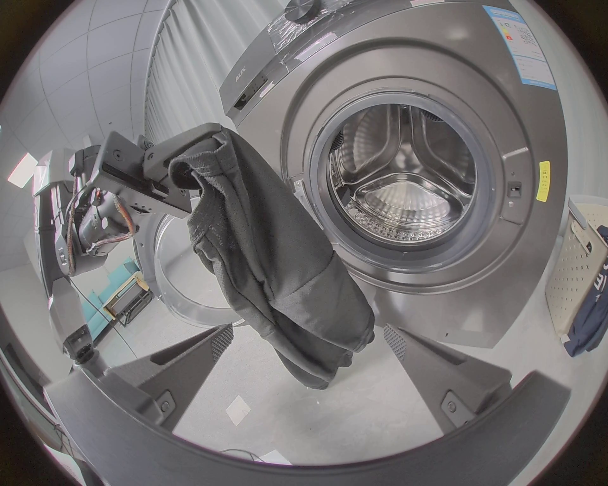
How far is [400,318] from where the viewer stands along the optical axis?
1.343 feet

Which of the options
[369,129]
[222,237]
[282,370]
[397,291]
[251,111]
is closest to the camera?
[222,237]

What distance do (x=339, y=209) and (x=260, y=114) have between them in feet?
0.944

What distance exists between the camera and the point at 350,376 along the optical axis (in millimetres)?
416

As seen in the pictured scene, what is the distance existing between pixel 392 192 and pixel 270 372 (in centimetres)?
80.1

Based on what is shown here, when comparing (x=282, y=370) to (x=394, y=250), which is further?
(x=282, y=370)

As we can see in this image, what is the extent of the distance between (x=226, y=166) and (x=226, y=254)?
0.055m

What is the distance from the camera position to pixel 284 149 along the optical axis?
31.7 centimetres

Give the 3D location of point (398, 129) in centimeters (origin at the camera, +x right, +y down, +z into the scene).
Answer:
(26.9, -32.9, 37.6)

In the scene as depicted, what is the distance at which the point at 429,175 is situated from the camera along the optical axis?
0.402 meters

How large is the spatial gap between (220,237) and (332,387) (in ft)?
1.875

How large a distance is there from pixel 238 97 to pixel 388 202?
1.780 feet

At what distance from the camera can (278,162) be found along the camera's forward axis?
34.6 centimetres

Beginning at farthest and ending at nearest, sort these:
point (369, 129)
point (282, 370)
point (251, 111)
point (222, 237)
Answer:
point (282, 370) → point (369, 129) → point (251, 111) → point (222, 237)

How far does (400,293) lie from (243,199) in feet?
1.316

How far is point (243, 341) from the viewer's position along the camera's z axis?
0.707m

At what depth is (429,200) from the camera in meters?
0.446

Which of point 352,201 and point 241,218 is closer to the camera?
point 241,218

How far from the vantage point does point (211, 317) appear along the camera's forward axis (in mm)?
364

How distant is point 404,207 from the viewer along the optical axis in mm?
507

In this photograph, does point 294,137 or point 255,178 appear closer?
point 255,178

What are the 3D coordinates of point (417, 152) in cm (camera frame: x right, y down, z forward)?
(32.5, -26.3, 38.0)

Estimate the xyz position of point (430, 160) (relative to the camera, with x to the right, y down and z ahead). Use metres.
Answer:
(0.362, -0.240, 0.372)
